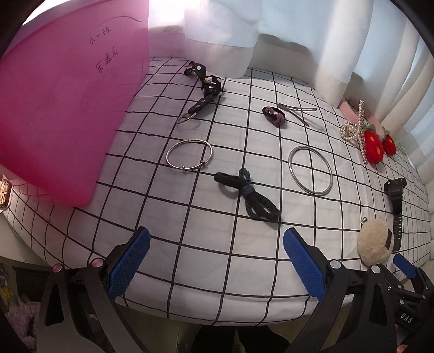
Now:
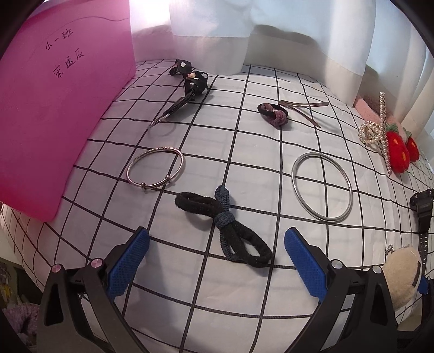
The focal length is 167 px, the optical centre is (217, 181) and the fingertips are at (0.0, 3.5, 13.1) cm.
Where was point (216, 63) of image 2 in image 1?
[226, 68]
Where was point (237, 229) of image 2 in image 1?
[257, 196]
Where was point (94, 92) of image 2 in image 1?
[123, 87]
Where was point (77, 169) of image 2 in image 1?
[111, 157]
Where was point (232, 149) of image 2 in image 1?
[246, 142]
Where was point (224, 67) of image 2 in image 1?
[232, 72]
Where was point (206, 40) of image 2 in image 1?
[219, 47]
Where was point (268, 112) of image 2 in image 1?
[270, 115]
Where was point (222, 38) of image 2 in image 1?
[233, 47]
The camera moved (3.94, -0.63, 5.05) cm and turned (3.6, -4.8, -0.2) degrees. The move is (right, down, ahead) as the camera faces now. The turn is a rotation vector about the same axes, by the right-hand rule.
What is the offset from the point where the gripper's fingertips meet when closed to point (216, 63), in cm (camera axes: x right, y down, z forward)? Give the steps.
Match in image 1: (226, 68)
Lens distortion: too large to triangulate
Depth by eye ≈ 21.2 cm
Right of the camera ≈ -0.2 cm
Down from the camera ≈ -18.2 cm
Offset = (right, down, depth) − fingertips = (-0.2, -18.2, 21.2) − (0.0, 3.5, 13.1) = (-0.2, -21.7, 8.1) cm
Between the fingers? no
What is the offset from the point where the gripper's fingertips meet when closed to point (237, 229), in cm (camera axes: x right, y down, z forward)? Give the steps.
Match in image 1: (257, 196)
Lens distortion: small
Corrected for the turn = (257, 196) rotated by (-3.6, 4.8, 0.2) degrees = (272, 207)
Shift in x = 272 − 237 = 35 px
Pixels from centre = 272 − 217 = 55 px
Depth = (focal length × move right − pixels from centre × move ahead) / shift = (167 × 3.94 − 55 × 5.05) / 35 = (657.98 − 277.75) / 35 = 380.23 / 35 = 10.9 cm
Right of the camera = (x − centre x) × depth / focal length = (237 − 217) × 10.9 / 167 = 1.3 cm
Down from the camera = (y − centre y) × depth / focal length = (229 − 181) × 10.9 / 167 = 3.1 cm
Offset = (right, down, depth) − fingertips = (1.3, 3.1, 10.9) − (0.0, 3.5, 13.1) = (1.3, -0.4, -2.2) cm
Between the fingers? yes
